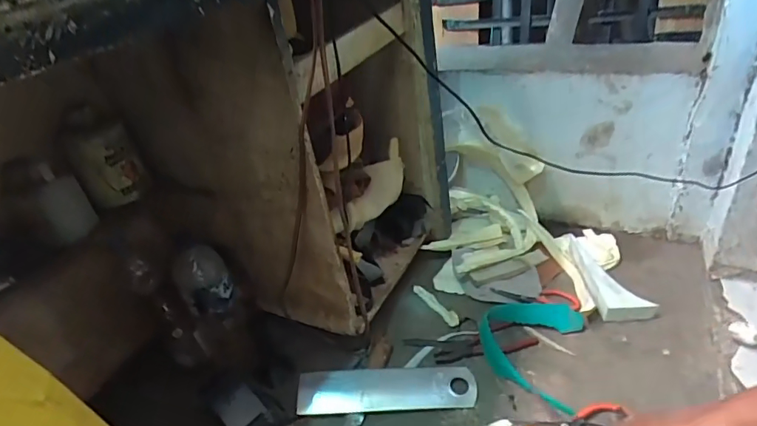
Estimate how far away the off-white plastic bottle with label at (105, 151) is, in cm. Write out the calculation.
Endpoints: (76, 106), (126, 204)
Physical span ~ 17.5 cm
Span in pixels = sqrt((126 - 76)**2 + (204 - 106)**2) = 110 px
Focal length ~ 480 px
Distance from the camera = focal length * physical span / span in pixels = 480 * 17.5 / 110 = 76.4 cm
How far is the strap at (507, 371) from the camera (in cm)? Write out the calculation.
Endpoints: (564, 303), (565, 414)
Physical span ~ 20.3 cm
Span in pixels = sqrt((565 - 564)**2 + (414 - 303)**2) = 111 px
Distance from the camera = focal length * physical span / span in pixels = 480 * 20.3 / 111 = 87.8 cm
